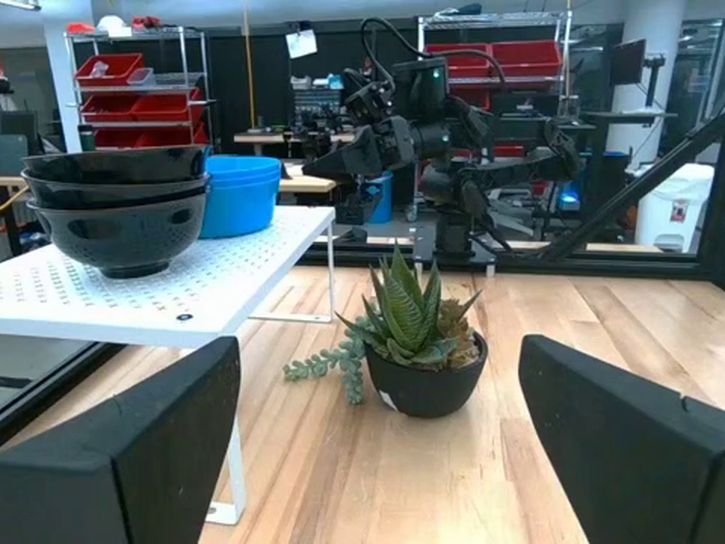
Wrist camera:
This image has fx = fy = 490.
| measured fingertip distance to the patterned bowls located at (120, 210) (centimetres) | 23.7 |
| the blue bowls located at (237, 192) lateral side | left |
